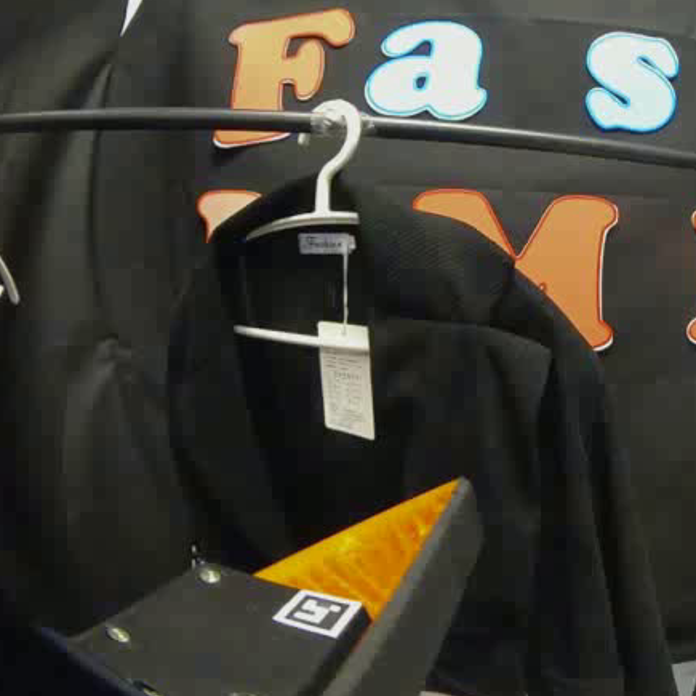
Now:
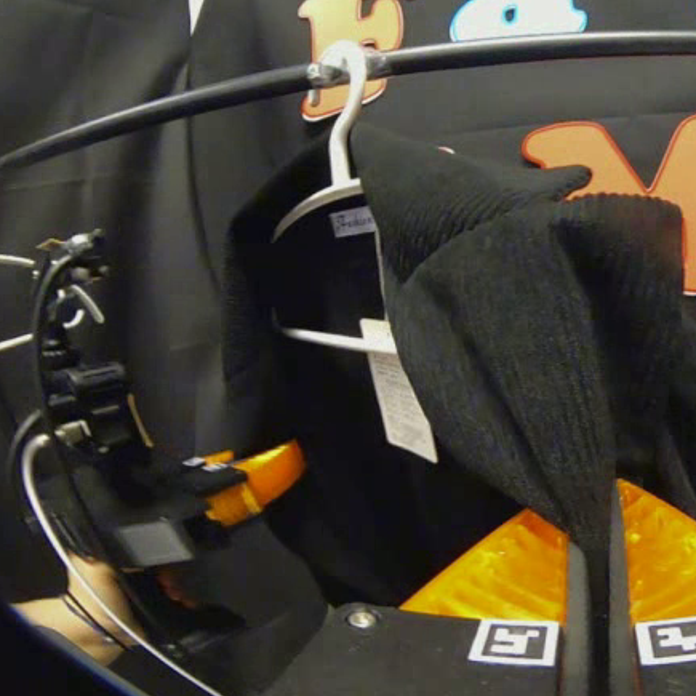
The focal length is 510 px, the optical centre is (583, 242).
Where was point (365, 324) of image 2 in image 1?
[323, 325]
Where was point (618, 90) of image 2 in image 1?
[504, 168]
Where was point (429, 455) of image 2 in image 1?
[366, 434]
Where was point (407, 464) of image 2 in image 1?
[325, 448]
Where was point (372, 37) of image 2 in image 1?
[292, 78]
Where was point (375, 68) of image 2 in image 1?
[365, 129]
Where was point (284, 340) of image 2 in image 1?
[235, 338]
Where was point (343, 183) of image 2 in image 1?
[324, 212]
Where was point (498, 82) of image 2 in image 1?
[398, 142]
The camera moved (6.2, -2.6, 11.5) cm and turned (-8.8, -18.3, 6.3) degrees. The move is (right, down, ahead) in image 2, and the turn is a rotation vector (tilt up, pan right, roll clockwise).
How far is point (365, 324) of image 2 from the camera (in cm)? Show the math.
In image 1: (323, 325)
Lens distortion: too large to triangulate
Estimated depth ≈ 30.0 cm
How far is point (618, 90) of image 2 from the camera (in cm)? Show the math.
In image 1: (504, 168)
Lens distortion: too large to triangulate
Estimated depth ≈ 82.4 cm
